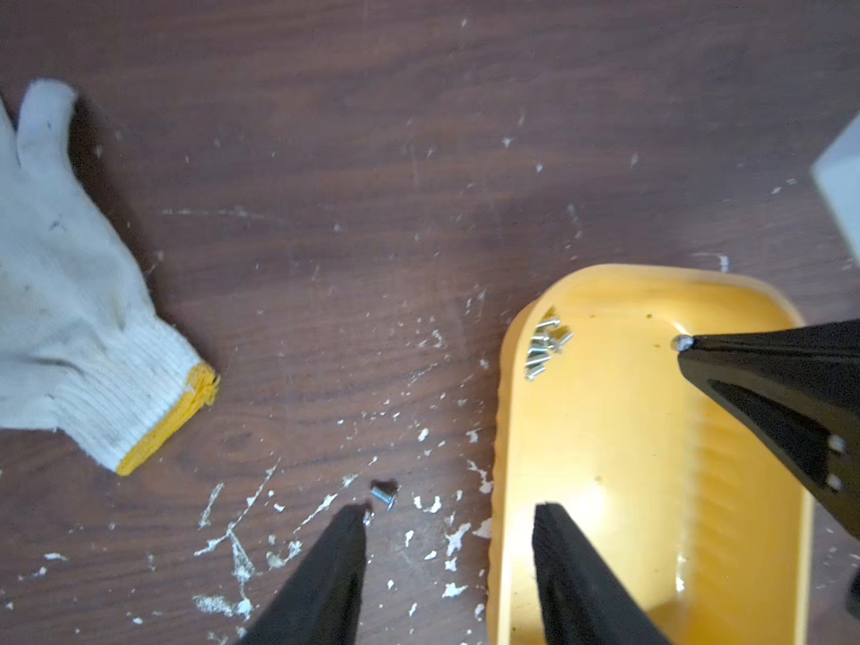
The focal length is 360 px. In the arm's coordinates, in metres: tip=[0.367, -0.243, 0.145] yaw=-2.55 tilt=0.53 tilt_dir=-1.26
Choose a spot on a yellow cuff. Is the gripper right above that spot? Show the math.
Yellow cuff: pixel (202, 381)
Spot straight below the gripper: (412, 412)
Gap right in the picture ≈ -0.115 m
Gap up in the picture ≈ 0.022 m
Picture right, in the arm's axes = (cos(yaw), sin(yaw)) = (cos(-2.55), sin(-2.55)) = (-0.830, -0.558)
Picture up, in the arm's axes = (-sin(yaw), cos(yaw)) = (0.558, -0.830)
Move = gap right · picture right + gap up · picture up = -0.115 · (-0.830, -0.558) + 0.022 · (0.558, -0.830) = (0.108, 0.046) m
Goal = tip + move = (0.367, -0.243) + (0.108, 0.046) = (0.475, -0.197) m
Distance to move = √(0.108² + 0.046²) = 0.117 m
Lined up (within 0.02 m)? 0.117 ≥ 0.02, so no
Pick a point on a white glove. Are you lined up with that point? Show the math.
White glove: pixel (51, 349)
Spot straight below the gripper: (412, 412)
Gap right in the picture ≈ -0.188 m
Gap up in the picture ≈ 0.040 m
Picture right, in the arm's axes = (cos(yaw), sin(yaw)) = (cos(-2.55), sin(-2.55)) = (-0.830, -0.558)
Picture up, in the arm's axes = (-sin(yaw), cos(yaw)) = (0.558, -0.830)
Move = gap right · picture right + gap up · picture up = -0.188 · (-0.830, -0.558) + 0.040 · (0.558, -0.830) = (0.178, 0.072) m
Goal = tip + move = (0.367, -0.243) + (0.178, 0.072) = (0.545, -0.171) m
Distance to move = √(0.178² + 0.072²) = 0.192 m
Lined up (within 0.02 m)? 0.192 ≥ 0.02, so no
